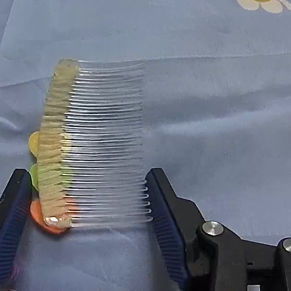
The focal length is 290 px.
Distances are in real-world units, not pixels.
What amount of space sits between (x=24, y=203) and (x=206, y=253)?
0.235ft

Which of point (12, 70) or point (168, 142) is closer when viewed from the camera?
point (168, 142)

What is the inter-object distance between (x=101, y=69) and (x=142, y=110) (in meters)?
0.035

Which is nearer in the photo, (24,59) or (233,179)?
(233,179)

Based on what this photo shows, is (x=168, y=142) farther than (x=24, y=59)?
No

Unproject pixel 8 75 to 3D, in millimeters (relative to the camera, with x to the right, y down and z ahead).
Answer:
(-81, -41, 152)

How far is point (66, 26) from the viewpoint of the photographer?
0.166m

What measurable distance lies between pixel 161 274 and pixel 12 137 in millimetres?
99

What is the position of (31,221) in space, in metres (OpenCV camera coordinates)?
(-0.050, 0.036, 0.119)

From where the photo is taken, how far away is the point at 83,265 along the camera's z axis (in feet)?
0.364

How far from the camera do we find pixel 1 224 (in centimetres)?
8.0

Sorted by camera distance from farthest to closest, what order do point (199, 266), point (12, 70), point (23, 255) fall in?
1. point (12, 70)
2. point (23, 255)
3. point (199, 266)

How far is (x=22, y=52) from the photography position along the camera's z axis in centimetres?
15.9

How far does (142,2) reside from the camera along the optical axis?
0.172m

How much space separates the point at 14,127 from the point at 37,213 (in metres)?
0.050

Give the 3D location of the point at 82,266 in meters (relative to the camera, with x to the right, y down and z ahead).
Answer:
(-0.024, 0.052, 0.111)

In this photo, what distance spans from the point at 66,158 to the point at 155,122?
0.149 feet

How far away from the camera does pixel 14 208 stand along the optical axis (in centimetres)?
9.1

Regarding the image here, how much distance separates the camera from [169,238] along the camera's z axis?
0.306 ft

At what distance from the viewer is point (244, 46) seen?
0.155 meters

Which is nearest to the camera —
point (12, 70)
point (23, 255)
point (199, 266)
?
point (199, 266)

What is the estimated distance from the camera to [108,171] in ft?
0.422

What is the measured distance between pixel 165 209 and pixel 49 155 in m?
0.062
